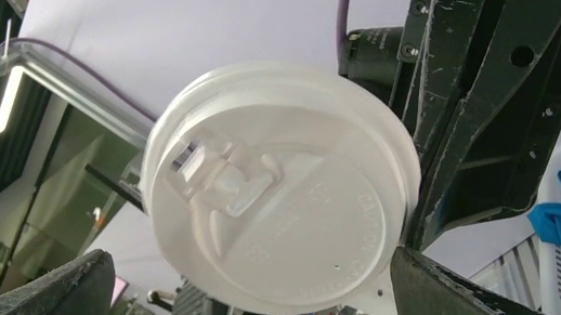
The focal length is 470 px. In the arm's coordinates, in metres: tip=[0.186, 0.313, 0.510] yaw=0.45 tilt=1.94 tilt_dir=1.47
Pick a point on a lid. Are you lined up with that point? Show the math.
Lid: pixel (279, 169)
Spot straight below the gripper: (253, 256)
Error right in the image ~ 0.028 m
Error up in the image ~ -0.008 m, ignoring height (the point only appears above the landing spot because of the viewpoint)
Image right, in the arm's axes = (cos(yaw), sin(yaw)) = (cos(0.45), sin(0.45)) = (0.900, 0.435)
Image up, in the arm's axes = (-sin(yaw), cos(yaw)) = (-0.435, 0.900)
Move = error right * image right + error up * image up = 0.028 * (0.900, 0.435) + (-0.008) * (-0.435, 0.900) = (0.029, 0.005) m
Goal = tip + move = (0.186, 0.313) + (0.029, 0.005) = (0.215, 0.318) m
Length of the move = sqrt(0.029**2 + 0.005**2) = 0.029 m
Lined up (within 0.02 m)? 0.029 >= 0.02, so no
